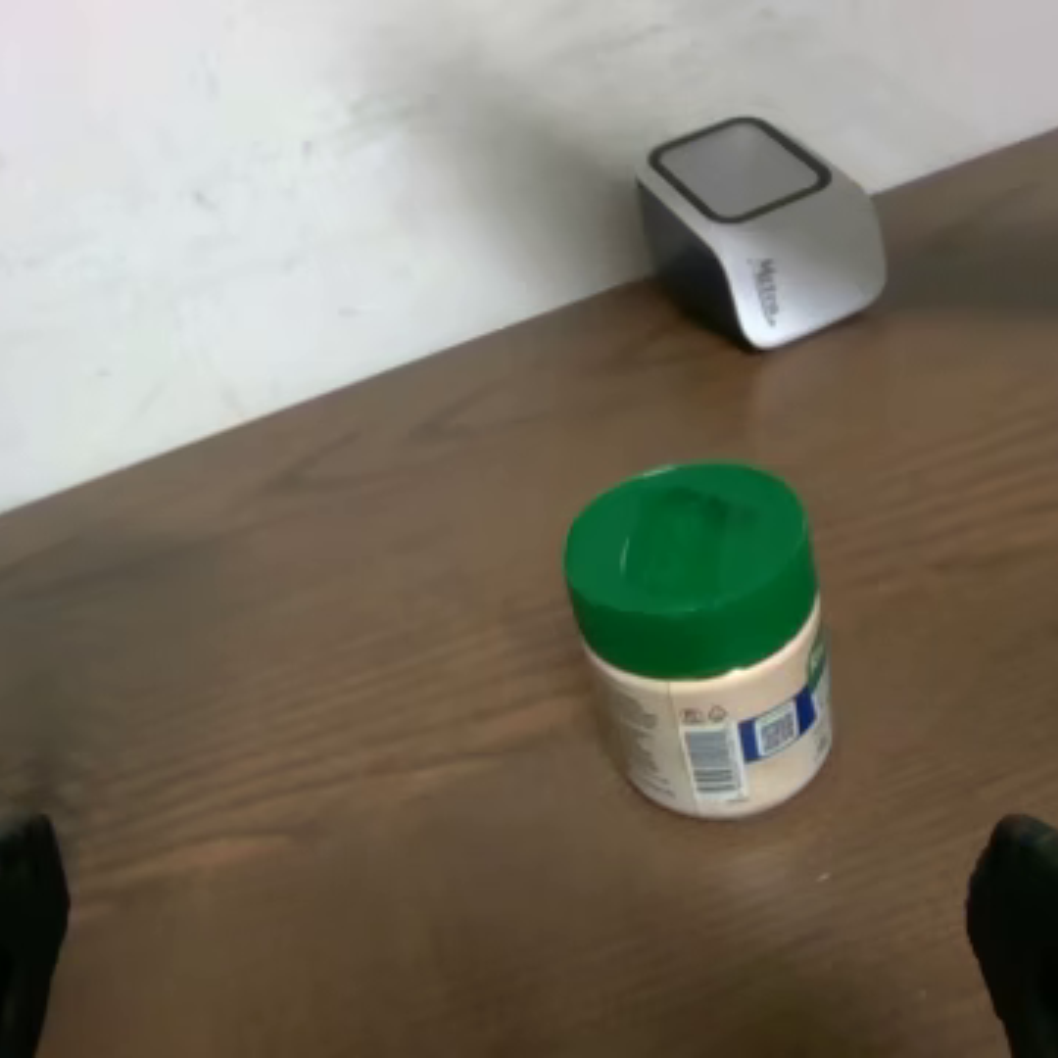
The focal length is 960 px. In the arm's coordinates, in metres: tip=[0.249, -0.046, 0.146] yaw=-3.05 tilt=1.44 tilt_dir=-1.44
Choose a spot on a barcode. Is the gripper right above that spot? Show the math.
Barcode: pixel (709, 745)
Where the gripper would land: below the picture
Gap right in the picture ≈ 0.024 m
Gap up in the picture ≈ 0.121 m
Picture right, in the arm's axes = (cos(yaw), sin(yaw)) = (cos(-3.05), sin(-3.05)) = (-0.996, -0.091)
Picture up, in the arm's axes = (-sin(yaw), cos(yaw)) = (0.091, -0.996)
Move = gap right × picture right + gap up × picture up = 0.024 × (-0.996, -0.091) + 0.121 × (0.091, -0.996) = (-0.013, -0.123) m
Target = tip + move = (0.249, -0.046) + (-0.013, -0.123) = (0.236, -0.169) m
Distance to move = √((-0.013)² + (-0.123)²) = 0.124 m
Lined up (within 0.02 m)? 0.124 ≥ 0.02, so no
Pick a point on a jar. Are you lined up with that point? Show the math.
Jar: pixel (689, 562)
Where the gripper would land: below the picture
Gap right in the picture ≈ 0.029 m
Gap up in the picture ≈ 0.140 m
Picture right, in the arm's axes = (cos(yaw), sin(yaw)) = (cos(-3.05), sin(-3.05)) = (-0.996, -0.091)
Picture up, in the arm's axes = (-sin(yaw), cos(yaw)) = (0.091, -0.996)
Move = gap right × picture right + gap up × picture up = 0.029 × (-0.996, -0.091) + 0.140 × (0.091, -0.996) = (-0.016, -0.142) m
Target = tip + move = (0.249, -0.046) + (-0.016, -0.142) = (0.233, -0.188) m
Distance to move = √((-0.016)² + (-0.142)²) = 0.143 m
Lined up (within 0.02 m)? 0.143 ≥ 0.02, so no
